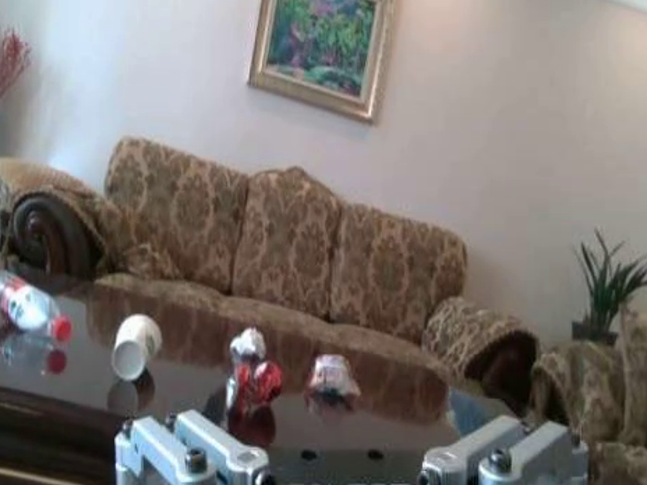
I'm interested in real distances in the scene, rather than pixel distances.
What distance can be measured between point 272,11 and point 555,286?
2358 mm

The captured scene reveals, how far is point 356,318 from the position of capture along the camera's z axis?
2.597m

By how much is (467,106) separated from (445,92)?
0.169 meters

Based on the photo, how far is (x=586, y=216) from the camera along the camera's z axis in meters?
3.184

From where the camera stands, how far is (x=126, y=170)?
2513 mm

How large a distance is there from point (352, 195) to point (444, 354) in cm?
105.5

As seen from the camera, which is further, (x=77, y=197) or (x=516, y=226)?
(x=516, y=226)

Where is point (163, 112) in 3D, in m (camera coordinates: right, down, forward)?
(-1.013, -0.622, 2.854)

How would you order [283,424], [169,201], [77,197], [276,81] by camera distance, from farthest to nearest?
[276,81]
[169,201]
[77,197]
[283,424]

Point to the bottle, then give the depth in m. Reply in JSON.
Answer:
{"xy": [23, 304], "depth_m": 0.889}

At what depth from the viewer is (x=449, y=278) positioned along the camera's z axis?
8.920 ft

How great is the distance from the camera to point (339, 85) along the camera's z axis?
9.790 feet

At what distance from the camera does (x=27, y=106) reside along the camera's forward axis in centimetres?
275.4

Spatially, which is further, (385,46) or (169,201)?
(385,46)

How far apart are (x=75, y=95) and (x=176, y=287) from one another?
1401 mm

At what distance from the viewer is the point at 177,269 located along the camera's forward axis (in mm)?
2403

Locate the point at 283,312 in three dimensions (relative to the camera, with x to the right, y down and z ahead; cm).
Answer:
(-19.9, 26.5, 228.3)

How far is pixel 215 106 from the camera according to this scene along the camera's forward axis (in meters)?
2.892
